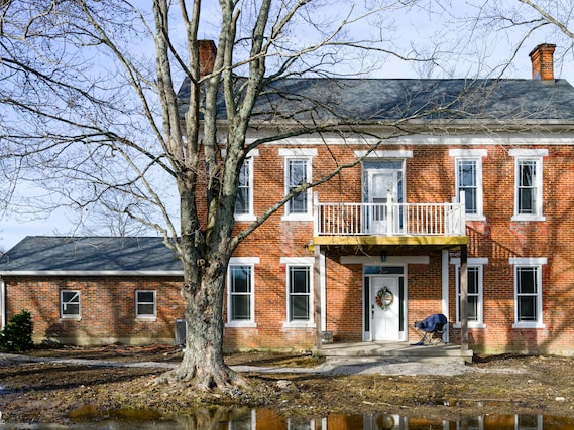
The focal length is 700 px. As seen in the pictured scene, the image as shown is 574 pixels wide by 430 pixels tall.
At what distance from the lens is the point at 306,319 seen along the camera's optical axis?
21.0m

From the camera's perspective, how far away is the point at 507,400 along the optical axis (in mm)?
13221

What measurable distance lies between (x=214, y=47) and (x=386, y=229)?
8.35 m

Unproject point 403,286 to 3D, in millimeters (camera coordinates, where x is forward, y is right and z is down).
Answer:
(20995, 3472, 2143)

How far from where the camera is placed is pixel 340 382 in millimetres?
15106

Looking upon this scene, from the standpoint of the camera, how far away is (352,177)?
21027 mm

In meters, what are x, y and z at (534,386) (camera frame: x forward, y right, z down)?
(14.66, 5.17, 3.59)

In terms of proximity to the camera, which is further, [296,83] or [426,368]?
[296,83]

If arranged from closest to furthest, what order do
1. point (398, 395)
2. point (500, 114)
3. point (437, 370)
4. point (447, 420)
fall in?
point (447, 420)
point (398, 395)
point (437, 370)
point (500, 114)

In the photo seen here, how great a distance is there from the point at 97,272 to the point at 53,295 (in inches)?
72.6

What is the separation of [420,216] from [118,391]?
10841 millimetres

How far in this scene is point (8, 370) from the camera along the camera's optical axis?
697 inches

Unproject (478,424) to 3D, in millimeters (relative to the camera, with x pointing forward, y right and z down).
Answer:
(11280, 3085, 3378)

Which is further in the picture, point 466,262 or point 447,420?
point 466,262

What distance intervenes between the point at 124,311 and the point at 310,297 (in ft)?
24.1

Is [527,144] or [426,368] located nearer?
[426,368]

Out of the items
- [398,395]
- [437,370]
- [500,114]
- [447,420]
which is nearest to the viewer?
[447,420]

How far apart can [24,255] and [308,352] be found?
1277 cm

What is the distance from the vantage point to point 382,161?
2114 cm

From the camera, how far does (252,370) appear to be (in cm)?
1703

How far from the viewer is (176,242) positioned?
14079 millimetres

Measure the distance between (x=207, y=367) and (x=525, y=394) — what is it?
20.5 ft

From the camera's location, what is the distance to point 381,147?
2106 centimetres
